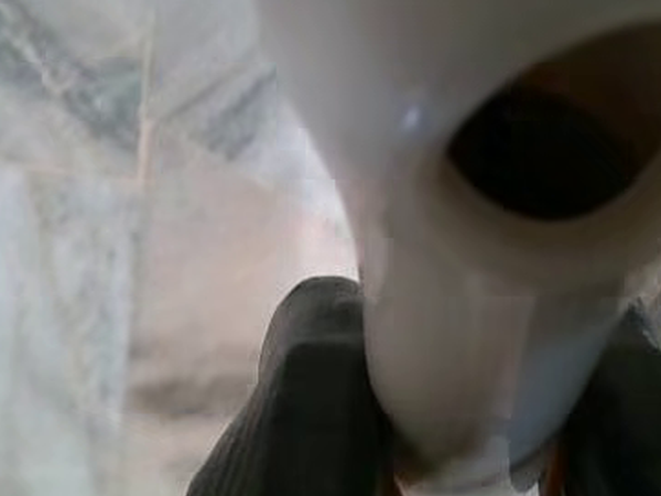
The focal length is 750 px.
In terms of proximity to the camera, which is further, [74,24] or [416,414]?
[74,24]

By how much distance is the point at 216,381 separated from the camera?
2.408 feet

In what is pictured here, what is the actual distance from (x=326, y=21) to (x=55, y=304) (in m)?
0.755

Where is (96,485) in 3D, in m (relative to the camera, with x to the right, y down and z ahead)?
(-0.251, 0.257, 0.829)

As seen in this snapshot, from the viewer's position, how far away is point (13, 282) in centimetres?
77.5

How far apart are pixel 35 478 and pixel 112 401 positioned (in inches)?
6.10

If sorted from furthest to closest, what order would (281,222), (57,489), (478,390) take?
(57,489)
(281,222)
(478,390)

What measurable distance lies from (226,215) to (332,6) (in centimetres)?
62.1

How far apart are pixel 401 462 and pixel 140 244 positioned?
66.7 centimetres

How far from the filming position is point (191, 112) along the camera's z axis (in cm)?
66.5

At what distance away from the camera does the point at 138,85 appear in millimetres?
671

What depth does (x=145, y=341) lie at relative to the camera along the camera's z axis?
749 millimetres

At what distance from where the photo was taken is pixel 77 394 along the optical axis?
2.621 feet

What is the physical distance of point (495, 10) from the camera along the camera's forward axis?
0.199ft

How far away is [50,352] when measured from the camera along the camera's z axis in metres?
0.791

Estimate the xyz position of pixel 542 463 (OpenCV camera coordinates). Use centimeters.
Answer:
(2.2, 2.2, 7.5)

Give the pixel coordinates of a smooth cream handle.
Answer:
(541, 103)

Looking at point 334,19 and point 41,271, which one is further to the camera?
point 41,271
